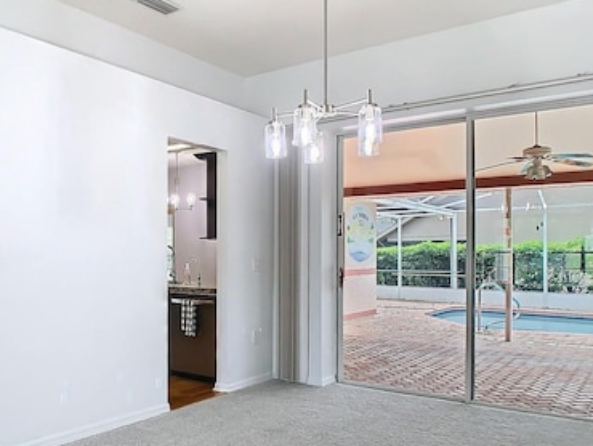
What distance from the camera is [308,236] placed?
550 cm

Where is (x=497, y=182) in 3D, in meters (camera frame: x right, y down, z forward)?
(1.68, -0.33, 5.28)

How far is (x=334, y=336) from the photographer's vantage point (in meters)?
5.53

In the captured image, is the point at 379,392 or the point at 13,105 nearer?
the point at 13,105

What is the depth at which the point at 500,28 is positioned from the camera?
4.75 m

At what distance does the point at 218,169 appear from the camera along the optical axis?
519cm

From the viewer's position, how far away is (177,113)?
4.60 metres

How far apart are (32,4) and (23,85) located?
0.85 meters

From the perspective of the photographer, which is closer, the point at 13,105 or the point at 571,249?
the point at 13,105

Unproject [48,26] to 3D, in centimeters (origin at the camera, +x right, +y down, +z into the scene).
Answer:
(-174, -137, 399)

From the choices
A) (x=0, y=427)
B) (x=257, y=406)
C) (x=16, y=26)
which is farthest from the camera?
(x=257, y=406)

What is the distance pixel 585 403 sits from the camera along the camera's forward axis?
4.81 meters

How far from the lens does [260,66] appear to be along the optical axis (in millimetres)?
5659

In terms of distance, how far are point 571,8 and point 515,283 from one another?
220 cm

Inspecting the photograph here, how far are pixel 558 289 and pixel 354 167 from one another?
2.18m

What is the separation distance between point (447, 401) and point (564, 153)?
228cm

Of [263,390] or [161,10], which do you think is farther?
[263,390]

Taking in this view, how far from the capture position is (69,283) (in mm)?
3598

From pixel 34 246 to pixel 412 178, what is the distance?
13.5 ft

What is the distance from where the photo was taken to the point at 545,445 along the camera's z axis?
381 centimetres

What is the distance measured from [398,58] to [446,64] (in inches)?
16.4

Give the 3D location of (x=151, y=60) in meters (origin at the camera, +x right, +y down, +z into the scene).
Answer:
(-1.22, -1.35, 4.84)

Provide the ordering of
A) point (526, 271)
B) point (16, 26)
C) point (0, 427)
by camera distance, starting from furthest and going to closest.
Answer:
point (526, 271)
point (16, 26)
point (0, 427)
